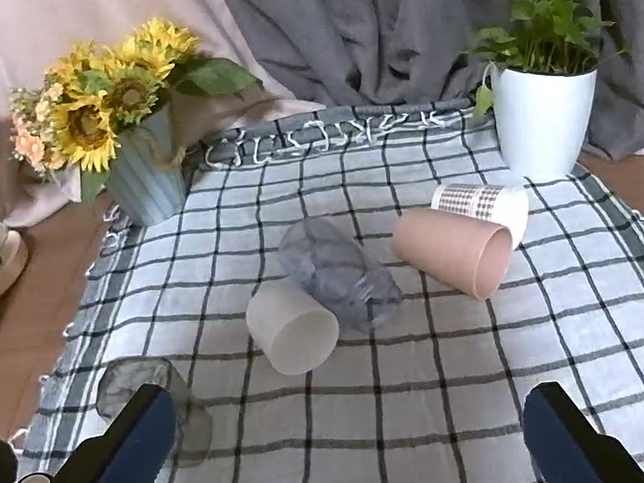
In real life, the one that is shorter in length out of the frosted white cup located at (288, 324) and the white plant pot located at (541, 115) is the frosted white cup.
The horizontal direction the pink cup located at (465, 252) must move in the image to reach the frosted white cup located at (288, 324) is left.
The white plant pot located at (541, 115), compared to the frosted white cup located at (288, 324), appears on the right side in the image.
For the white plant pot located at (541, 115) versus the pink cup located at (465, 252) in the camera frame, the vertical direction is up.
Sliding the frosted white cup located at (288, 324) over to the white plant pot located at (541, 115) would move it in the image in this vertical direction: up.
